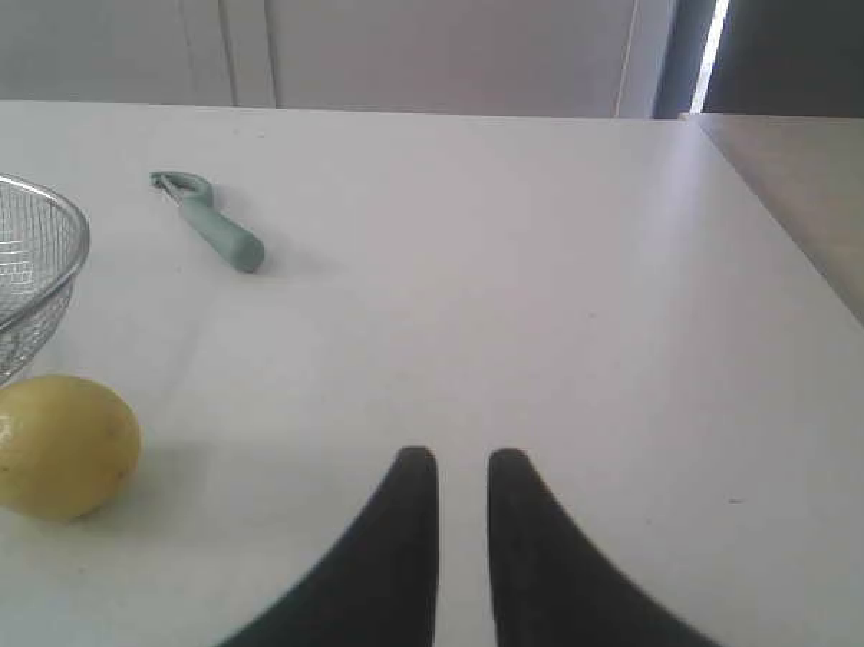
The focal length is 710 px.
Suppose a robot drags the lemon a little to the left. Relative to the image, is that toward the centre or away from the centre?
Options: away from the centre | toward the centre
away from the centre
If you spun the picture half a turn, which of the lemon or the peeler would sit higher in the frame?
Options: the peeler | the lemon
the lemon
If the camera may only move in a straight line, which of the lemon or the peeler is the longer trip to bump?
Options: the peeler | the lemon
the peeler
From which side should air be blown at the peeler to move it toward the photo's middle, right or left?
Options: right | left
left
